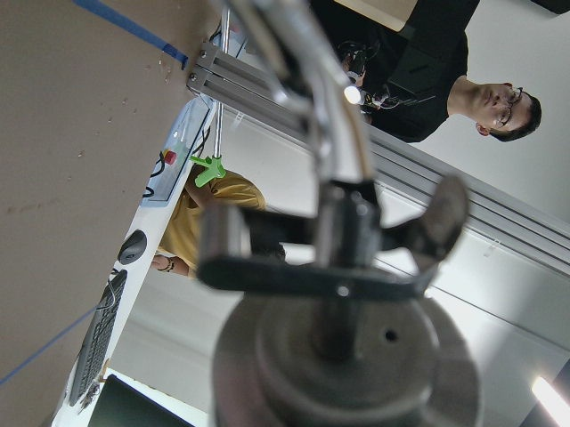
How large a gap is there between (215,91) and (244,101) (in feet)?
0.139

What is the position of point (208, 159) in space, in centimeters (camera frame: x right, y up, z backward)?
(-22.0, 15.0, -117.2)

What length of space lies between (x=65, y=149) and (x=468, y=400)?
1.159ft

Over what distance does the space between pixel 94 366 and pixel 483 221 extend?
3.647 feet

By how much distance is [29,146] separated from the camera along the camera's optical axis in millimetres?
309

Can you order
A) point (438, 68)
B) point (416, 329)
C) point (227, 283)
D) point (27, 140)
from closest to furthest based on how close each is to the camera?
point (227, 283) → point (416, 329) → point (27, 140) → point (438, 68)

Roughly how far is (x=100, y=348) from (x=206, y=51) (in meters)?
0.951

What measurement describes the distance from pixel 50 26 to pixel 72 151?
0.127 meters

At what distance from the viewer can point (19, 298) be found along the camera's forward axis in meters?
0.401

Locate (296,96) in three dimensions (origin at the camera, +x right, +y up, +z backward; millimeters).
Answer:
(4, 46, -165)

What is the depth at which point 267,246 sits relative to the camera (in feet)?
0.570

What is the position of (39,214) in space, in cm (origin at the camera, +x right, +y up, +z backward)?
(-21.9, -0.2, -36.6)

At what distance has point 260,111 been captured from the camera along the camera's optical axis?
557 millimetres

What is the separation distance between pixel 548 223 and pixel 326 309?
0.539 metres

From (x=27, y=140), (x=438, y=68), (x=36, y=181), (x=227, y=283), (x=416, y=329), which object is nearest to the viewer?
(x=227, y=283)

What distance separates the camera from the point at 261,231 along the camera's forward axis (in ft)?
0.547

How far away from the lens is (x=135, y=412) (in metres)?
0.818

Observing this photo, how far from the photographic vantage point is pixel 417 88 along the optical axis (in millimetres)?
1156

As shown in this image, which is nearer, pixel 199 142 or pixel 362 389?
pixel 362 389

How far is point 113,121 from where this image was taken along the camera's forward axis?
421 millimetres

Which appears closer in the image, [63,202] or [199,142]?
[63,202]

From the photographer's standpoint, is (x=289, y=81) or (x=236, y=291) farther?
(x=289, y=81)

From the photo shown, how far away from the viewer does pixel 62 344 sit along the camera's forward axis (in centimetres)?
58.5
